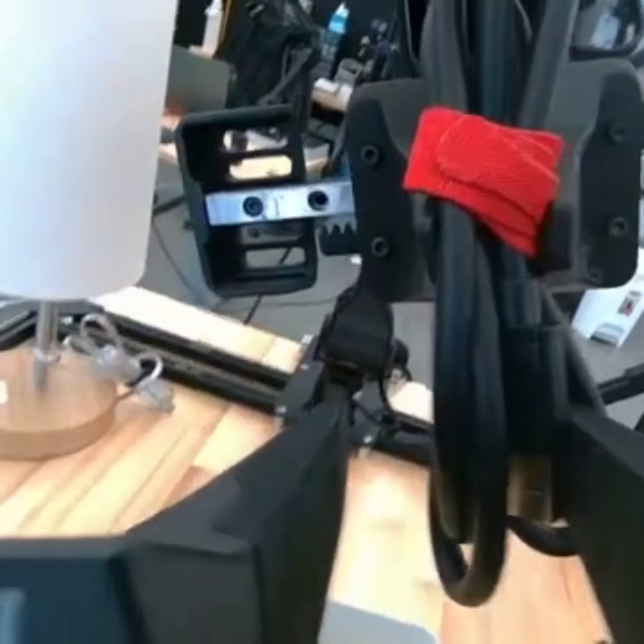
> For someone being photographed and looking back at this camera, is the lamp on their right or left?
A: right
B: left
A: right
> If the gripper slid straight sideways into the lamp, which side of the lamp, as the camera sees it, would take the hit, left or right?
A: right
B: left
A: right
